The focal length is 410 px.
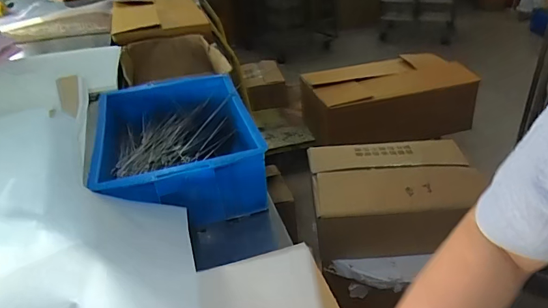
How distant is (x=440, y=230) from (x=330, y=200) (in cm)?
29.6

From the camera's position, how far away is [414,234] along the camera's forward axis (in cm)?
95.5

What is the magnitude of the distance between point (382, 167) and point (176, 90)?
524mm

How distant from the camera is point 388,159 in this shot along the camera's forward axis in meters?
0.982

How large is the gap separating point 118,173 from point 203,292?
38.6 centimetres

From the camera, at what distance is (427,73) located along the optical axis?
57.48 inches

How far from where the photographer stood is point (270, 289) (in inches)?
19.25

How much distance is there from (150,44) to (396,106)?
2.823ft

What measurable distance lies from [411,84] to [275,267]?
3.521ft

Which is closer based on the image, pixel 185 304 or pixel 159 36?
pixel 185 304

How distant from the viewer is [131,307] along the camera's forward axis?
1.529ft

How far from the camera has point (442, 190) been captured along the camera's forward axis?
875mm

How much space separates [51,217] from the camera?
0.579 m

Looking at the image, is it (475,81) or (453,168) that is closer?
(453,168)

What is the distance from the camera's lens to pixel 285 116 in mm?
2465

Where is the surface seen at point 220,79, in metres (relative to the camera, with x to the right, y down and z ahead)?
(-0.129, -0.184, 1.037)

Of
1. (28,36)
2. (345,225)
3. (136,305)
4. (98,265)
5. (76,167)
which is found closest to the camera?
(136,305)

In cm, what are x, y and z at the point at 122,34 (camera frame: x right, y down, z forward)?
(-49.9, -39.4, 142.1)

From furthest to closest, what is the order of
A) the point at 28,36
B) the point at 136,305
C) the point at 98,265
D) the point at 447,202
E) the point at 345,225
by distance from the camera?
the point at 28,36 > the point at 345,225 > the point at 447,202 > the point at 98,265 > the point at 136,305

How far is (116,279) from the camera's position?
0.501 metres

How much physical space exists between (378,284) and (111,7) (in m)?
1.487

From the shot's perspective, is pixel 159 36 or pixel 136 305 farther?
pixel 159 36

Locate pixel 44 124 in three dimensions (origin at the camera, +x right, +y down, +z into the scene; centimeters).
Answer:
(-43.4, -5.5, 82.1)
